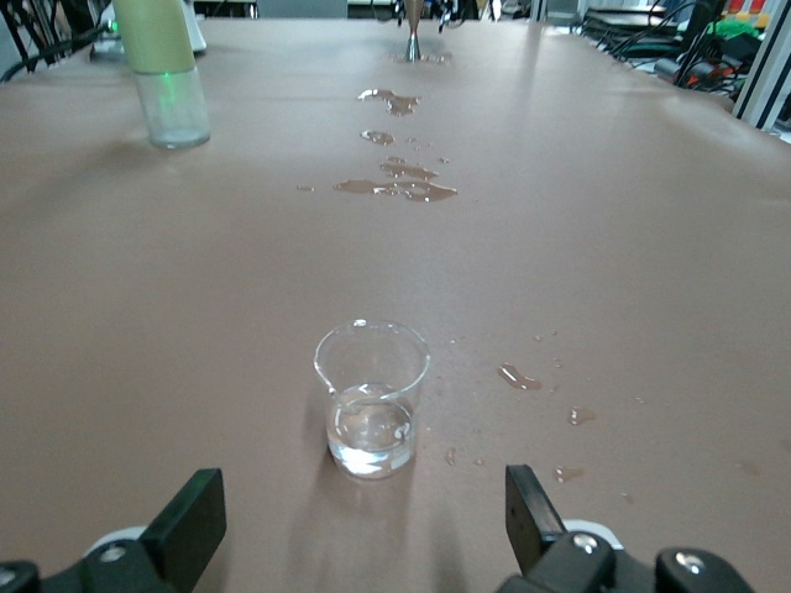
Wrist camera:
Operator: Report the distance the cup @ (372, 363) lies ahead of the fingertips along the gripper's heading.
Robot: around 7 cm
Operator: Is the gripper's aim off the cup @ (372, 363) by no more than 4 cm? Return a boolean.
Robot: true
